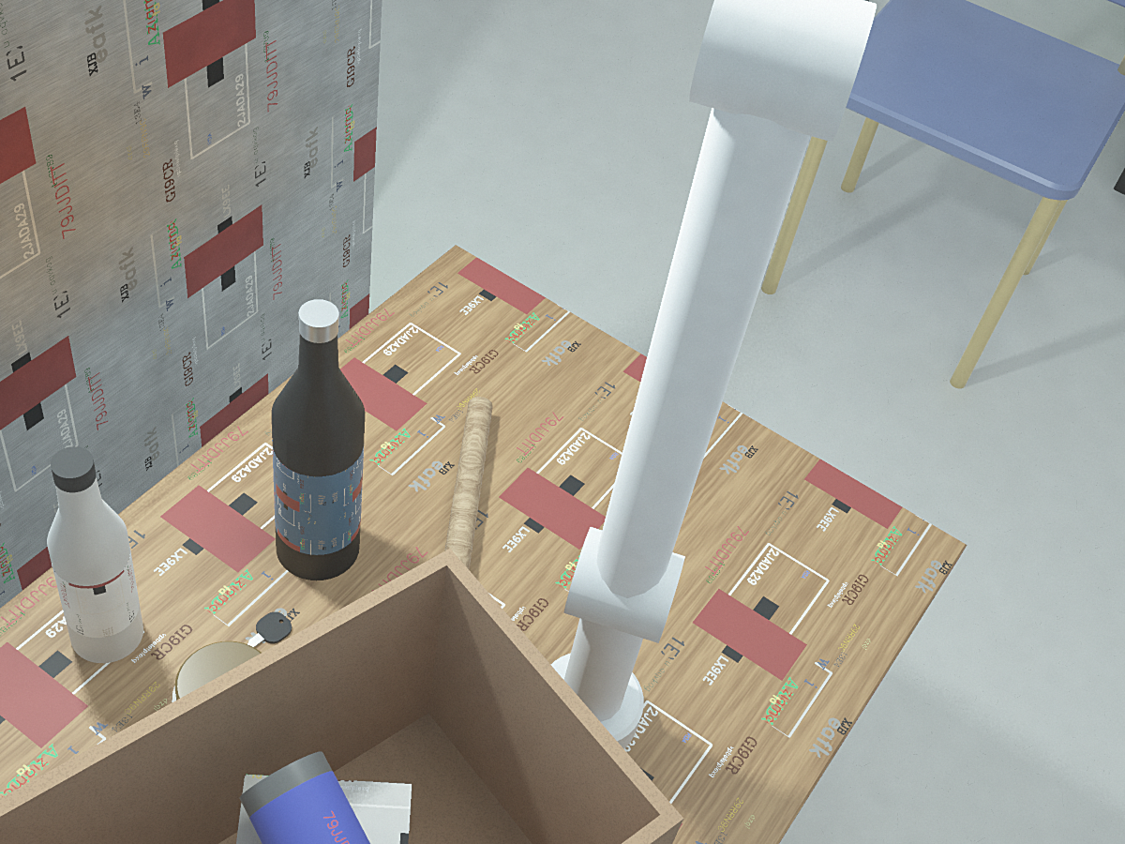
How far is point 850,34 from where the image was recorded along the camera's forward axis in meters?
0.652

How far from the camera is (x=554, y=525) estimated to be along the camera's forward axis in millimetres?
1324

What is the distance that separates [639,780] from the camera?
917mm

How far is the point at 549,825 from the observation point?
1.062 metres

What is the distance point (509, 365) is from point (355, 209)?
0.301 meters

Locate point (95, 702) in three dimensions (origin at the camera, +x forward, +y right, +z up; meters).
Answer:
(1.140, -0.386, -0.232)

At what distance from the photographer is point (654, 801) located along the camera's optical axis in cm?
90.9

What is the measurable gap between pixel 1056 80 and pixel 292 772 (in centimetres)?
190.2

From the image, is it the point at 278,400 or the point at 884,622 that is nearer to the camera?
the point at 278,400

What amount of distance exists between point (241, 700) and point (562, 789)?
243mm

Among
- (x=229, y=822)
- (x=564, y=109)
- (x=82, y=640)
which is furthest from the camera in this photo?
(x=564, y=109)

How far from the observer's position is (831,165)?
9.317 ft

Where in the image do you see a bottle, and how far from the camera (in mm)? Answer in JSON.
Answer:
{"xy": [318, 455], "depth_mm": 1115}

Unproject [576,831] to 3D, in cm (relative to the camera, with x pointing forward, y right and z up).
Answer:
(102.6, 1.0, -30.4)

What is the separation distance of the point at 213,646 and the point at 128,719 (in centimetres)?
14.0

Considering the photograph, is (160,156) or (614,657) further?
(160,156)

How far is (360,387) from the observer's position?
1407 millimetres

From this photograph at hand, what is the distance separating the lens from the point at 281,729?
39.88 inches
